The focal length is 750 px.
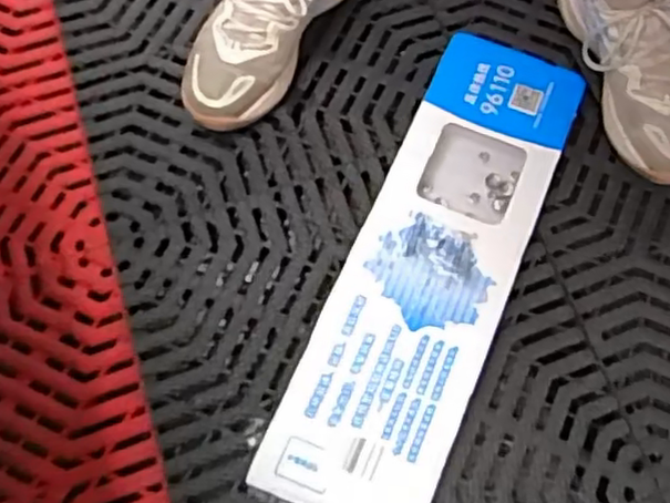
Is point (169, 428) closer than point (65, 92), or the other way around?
point (169, 428)

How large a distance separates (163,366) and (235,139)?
23.3 cm

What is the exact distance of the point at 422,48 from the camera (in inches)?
31.32

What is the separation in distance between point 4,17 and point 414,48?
440 mm

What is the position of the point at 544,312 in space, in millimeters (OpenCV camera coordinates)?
(196, 57, 688)

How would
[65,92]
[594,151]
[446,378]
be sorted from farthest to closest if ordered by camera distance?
1. [65,92]
2. [594,151]
3. [446,378]

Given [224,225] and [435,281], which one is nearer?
[435,281]

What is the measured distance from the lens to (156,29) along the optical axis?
832 mm

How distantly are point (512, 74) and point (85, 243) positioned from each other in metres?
0.45

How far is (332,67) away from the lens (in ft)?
2.62

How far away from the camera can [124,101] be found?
2.661 feet

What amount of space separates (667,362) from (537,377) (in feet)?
0.39

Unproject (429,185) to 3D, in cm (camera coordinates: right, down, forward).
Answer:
(9.3, -6.5, 72.4)

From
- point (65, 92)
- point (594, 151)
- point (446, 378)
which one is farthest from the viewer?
point (65, 92)

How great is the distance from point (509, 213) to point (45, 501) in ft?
1.54

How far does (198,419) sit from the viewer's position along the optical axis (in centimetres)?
70.2

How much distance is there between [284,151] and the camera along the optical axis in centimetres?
77.3

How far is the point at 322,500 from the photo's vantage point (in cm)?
63.4

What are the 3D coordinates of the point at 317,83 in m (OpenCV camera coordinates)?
(-0.016, -0.179, 0.797)

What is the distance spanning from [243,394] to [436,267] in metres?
0.21

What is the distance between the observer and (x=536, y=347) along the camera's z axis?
678 mm

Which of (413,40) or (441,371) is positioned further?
(413,40)

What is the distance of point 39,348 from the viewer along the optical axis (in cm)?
73.0
